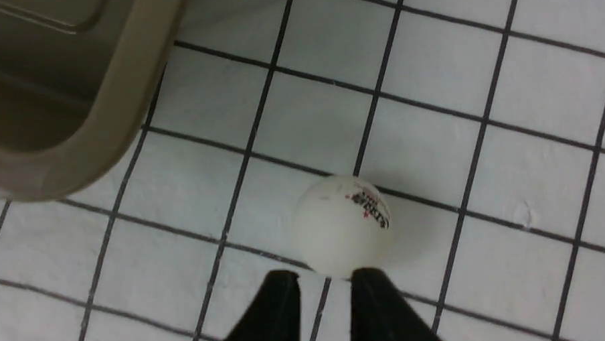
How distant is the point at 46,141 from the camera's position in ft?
0.69

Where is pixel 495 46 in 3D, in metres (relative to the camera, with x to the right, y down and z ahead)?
(0.088, -0.056, 0.276)

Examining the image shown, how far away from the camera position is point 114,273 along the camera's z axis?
0.27m

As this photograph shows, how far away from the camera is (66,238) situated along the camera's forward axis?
0.28m

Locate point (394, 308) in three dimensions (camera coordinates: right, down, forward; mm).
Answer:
(15, 22, 97)

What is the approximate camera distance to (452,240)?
0.881 feet

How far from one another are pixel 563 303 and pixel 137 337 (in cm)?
18.6

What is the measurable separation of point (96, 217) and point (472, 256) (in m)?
0.17

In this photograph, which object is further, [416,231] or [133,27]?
[416,231]

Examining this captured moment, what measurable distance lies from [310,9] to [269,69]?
0.03 m

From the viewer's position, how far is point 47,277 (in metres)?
0.27

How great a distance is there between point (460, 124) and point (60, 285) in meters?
0.19

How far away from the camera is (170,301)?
27.0cm

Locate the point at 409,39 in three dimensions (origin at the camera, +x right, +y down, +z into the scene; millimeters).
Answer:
(49, -60, 277)

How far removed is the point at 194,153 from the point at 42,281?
88 mm

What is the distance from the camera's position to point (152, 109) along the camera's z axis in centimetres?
27.9

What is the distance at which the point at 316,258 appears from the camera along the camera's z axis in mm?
244

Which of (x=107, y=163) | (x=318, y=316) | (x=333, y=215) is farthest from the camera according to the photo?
(x=318, y=316)

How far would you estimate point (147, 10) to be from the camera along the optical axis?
0.618ft

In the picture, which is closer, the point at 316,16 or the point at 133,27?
the point at 133,27

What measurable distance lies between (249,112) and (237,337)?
0.19 meters

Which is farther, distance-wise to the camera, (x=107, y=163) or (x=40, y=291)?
(x=40, y=291)

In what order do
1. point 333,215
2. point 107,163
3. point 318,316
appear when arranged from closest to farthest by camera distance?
1. point 107,163
2. point 333,215
3. point 318,316
